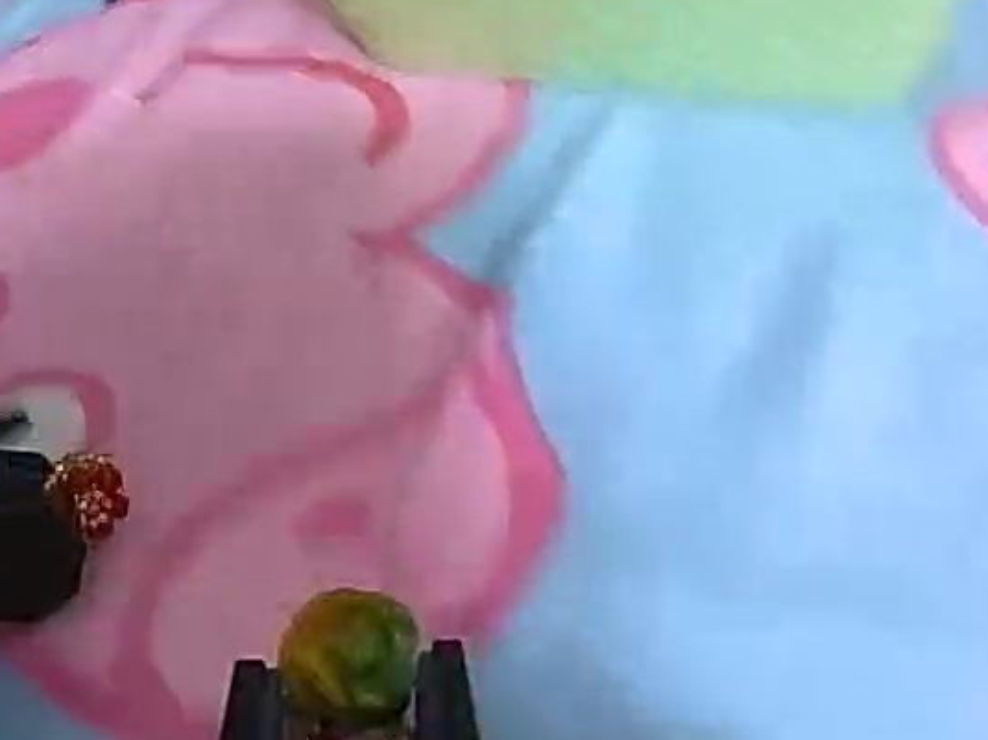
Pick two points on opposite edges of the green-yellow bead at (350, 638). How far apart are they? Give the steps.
True size ≈ 1.5 cm
Edge pixels: (336, 723), (359, 591)
Size in pixels = √((359 - 336)² + (723 - 591)²) = 134 px
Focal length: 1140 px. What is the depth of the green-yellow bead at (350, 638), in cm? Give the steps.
Depth = focal length × true size / size in pixels = 1140 × 1.5 / 134 = 12.8 cm
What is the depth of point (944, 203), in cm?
18.2
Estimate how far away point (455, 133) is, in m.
0.225
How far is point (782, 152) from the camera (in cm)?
20.1
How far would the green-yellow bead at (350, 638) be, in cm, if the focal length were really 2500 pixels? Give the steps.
Depth = focal length × true size / size in pixels = 2500 × 1.5 / 134 = 28.0 cm
